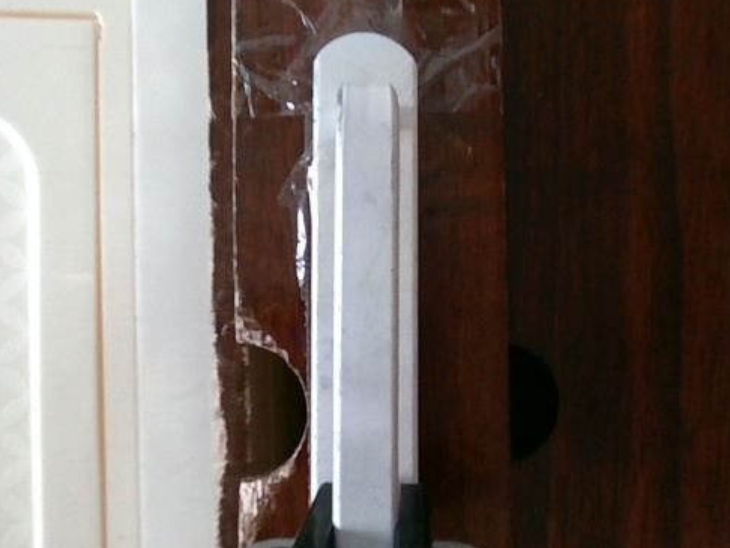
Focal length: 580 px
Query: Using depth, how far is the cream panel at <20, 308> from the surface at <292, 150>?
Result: Roughly 4.6 inches
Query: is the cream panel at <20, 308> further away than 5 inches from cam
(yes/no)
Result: Yes
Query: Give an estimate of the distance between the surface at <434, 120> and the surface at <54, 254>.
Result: Roughly 5.5 inches
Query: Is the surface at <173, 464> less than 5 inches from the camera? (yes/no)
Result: No
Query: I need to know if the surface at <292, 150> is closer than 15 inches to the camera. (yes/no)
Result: Yes
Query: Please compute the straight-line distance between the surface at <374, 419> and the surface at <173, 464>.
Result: Roughly 4.2 inches
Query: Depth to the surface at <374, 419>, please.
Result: Roughly 5.3 inches
